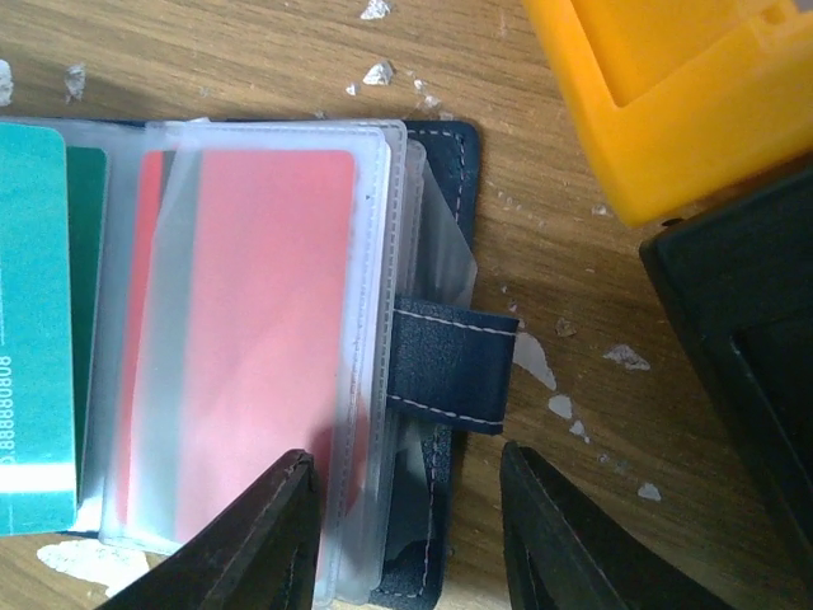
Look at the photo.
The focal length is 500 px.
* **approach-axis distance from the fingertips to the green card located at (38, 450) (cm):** 1
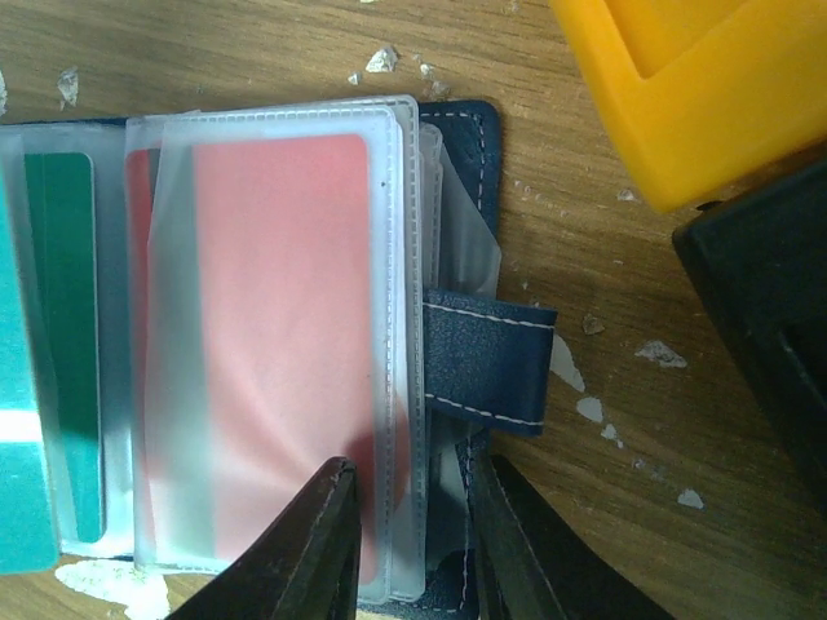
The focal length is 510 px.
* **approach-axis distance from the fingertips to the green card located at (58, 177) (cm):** 3
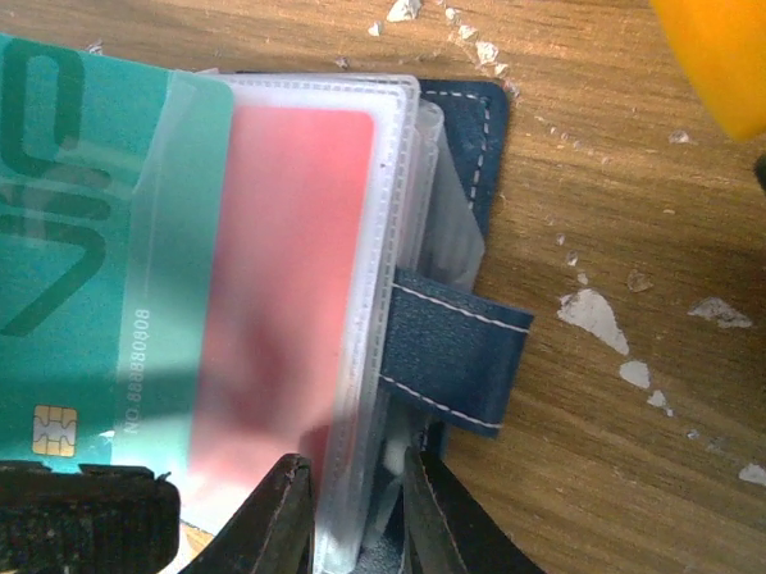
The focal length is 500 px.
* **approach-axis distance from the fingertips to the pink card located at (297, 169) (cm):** 2
